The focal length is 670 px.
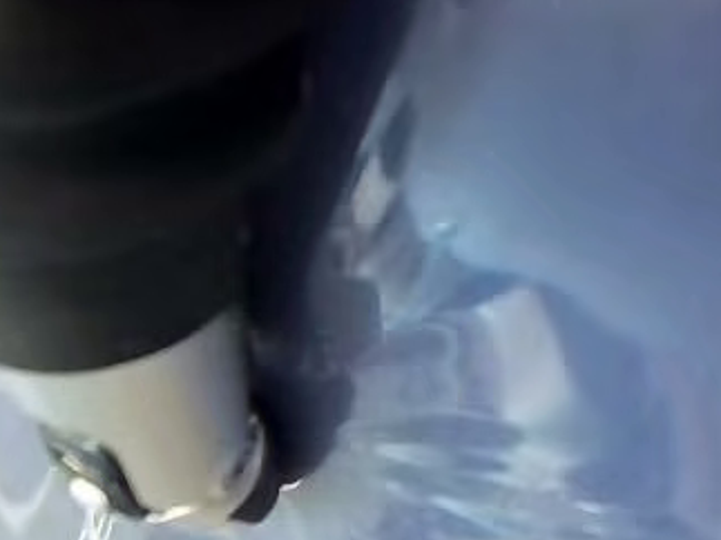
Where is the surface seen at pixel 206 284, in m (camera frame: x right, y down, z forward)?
(-0.026, 0.003, 0.122)

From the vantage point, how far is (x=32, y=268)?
0.367 ft

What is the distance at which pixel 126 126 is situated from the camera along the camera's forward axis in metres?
0.095

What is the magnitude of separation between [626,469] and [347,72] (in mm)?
76

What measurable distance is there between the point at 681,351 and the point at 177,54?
0.077 metres

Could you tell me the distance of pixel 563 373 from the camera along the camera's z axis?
4.00 inches

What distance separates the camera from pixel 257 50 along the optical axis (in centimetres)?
9.7

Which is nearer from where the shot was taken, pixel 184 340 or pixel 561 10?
pixel 561 10

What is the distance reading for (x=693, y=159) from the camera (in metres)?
0.081

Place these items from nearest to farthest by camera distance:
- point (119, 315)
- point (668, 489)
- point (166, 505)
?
point (668, 489) → point (119, 315) → point (166, 505)

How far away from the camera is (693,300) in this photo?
86 mm

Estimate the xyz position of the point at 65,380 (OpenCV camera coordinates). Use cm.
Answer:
(-5.1, 2.0, 12.9)

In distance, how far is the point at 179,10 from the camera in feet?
0.277

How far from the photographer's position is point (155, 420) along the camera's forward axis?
5.35 inches

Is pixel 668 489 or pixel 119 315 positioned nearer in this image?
pixel 668 489

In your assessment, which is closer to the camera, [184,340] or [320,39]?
[320,39]

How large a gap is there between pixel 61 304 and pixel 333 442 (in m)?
0.063

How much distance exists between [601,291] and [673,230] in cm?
1.4

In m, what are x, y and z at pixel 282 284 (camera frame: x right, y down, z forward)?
(-0.016, 0.003, 0.144)

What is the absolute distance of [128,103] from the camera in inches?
3.59

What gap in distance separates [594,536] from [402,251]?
60mm

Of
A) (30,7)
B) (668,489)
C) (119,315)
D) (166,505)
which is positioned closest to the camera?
(30,7)

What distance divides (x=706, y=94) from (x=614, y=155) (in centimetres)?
1.3
